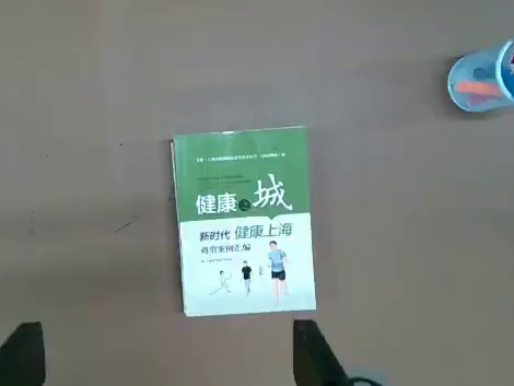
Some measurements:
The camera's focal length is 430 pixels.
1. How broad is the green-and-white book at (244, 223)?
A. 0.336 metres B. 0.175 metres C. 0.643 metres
B.
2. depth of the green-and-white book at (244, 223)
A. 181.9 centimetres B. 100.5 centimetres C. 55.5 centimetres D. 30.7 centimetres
C.
